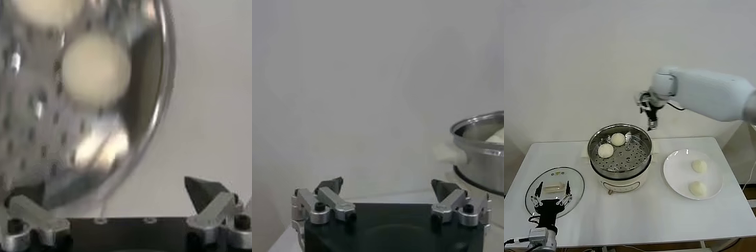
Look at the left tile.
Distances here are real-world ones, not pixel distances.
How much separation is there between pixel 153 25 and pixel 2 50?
0.484 feet

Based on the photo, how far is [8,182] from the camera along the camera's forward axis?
0.336 m

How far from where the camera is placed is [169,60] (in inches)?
12.82

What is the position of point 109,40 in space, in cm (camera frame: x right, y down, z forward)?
(-1.7, -8.3, 33.1)

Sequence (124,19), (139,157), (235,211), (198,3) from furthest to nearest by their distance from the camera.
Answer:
(198,3) → (124,19) → (139,157) → (235,211)

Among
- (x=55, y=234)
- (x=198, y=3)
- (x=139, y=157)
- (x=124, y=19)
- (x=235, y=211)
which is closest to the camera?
(x=55, y=234)

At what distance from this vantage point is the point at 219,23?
1.575 ft

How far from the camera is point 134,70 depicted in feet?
1.155

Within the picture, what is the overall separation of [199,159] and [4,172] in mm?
258

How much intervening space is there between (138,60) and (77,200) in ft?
0.494

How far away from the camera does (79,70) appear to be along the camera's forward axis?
0.335 metres

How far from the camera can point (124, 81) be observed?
34.4 cm

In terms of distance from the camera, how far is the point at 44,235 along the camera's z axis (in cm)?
14.6

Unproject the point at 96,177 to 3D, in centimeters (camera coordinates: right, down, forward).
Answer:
(-2.8, 4.8, 32.5)

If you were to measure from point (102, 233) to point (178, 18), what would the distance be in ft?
1.520

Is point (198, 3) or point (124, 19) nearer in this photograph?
point (124, 19)

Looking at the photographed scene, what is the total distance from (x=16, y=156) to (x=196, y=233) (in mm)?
230

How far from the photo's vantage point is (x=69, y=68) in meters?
0.338

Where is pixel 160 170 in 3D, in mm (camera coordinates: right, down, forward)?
(49, 64, 507)

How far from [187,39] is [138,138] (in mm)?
257

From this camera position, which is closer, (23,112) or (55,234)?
(55,234)

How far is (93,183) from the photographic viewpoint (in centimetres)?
31.8

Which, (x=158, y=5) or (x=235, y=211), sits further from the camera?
(x=158, y=5)
